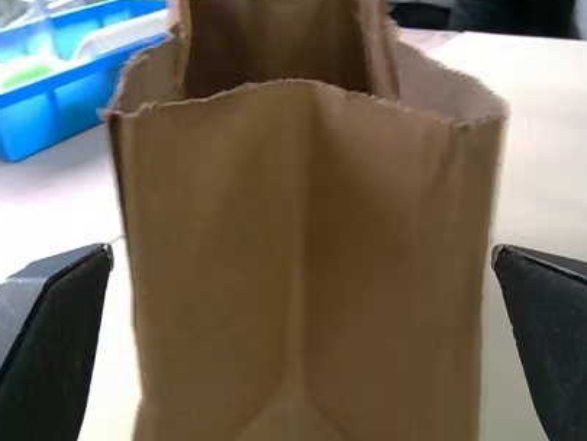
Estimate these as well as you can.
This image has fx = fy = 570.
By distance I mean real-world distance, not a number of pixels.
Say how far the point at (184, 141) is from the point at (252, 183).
21 mm
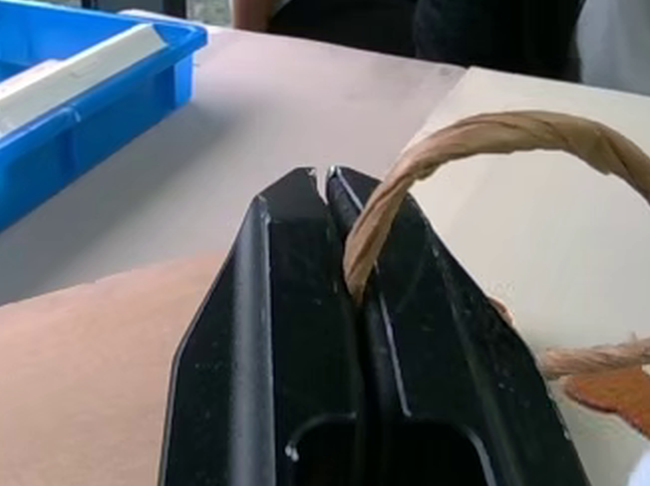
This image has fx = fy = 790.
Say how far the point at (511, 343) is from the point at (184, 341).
27 mm
